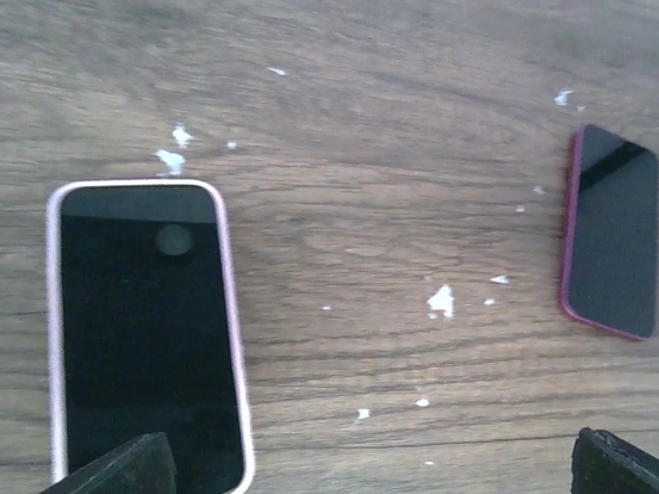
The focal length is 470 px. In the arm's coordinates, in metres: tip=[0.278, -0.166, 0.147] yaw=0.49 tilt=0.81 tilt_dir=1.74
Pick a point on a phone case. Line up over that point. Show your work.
Phone case: at (53, 208)
Where the gripper would land: (283, 453)
Gap right in the image ≈ -0.110 m
Gap up in the image ≈ 0.105 m
Image right, in the arm's axes = (cos(yaw), sin(yaw)) = (cos(0.49), sin(0.49)) = (0.882, 0.471)
Image up, in the arm's axes = (-sin(yaw), cos(yaw)) = (-0.471, 0.882)
Move = gap right × image right + gap up × image up = -0.110 × (0.882, 0.471) + 0.105 × (-0.471, 0.882) = (-0.146, 0.041) m
Target = tip + move = (0.278, -0.166) + (-0.146, 0.041) = (0.132, -0.125) m
Length of the move = √((-0.146)² + 0.041²) = 0.152 m
Lined up before the move (within 0.02 m)? 0.152 ≥ 0.02, so no
